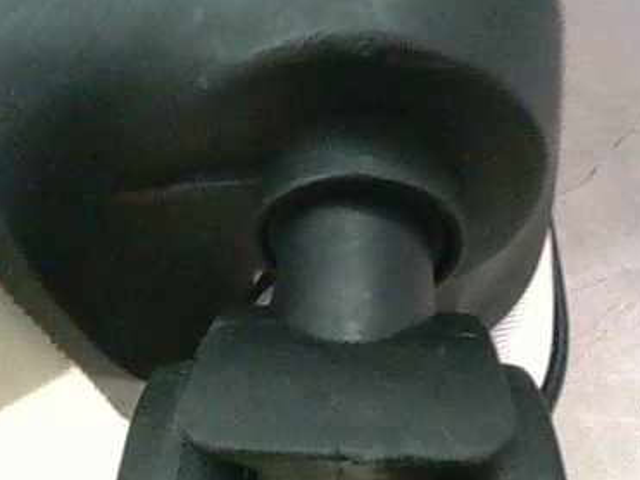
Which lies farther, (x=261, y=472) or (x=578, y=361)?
(x=578, y=361)

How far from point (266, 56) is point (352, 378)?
0.106 feet

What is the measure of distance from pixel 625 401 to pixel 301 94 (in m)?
0.271

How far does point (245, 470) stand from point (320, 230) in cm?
2.4

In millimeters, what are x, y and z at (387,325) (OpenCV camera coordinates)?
(6, 8, 62)

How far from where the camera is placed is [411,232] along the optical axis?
0.069 meters

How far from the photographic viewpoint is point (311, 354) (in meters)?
0.061

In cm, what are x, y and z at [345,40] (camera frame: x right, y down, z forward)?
(0.3, -1.9, 6.6)

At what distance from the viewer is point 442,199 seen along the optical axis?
69mm

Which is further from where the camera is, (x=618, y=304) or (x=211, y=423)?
(x=618, y=304)

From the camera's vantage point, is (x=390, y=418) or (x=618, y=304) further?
(x=618, y=304)

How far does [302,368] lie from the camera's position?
0.060 m

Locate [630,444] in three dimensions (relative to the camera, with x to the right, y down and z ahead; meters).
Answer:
(0.133, 0.087, 0.279)

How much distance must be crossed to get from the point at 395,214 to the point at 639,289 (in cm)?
28.2

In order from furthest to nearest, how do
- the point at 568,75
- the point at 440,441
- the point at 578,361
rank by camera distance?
the point at 568,75, the point at 578,361, the point at 440,441

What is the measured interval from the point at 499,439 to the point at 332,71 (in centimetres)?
3.8

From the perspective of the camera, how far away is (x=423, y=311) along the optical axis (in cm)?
6.5

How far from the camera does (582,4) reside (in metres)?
0.398

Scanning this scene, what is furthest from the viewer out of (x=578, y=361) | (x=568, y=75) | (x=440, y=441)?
(x=568, y=75)

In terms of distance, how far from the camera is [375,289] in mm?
63

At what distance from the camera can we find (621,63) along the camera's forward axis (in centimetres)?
37.3

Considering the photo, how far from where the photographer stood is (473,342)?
0.202 ft
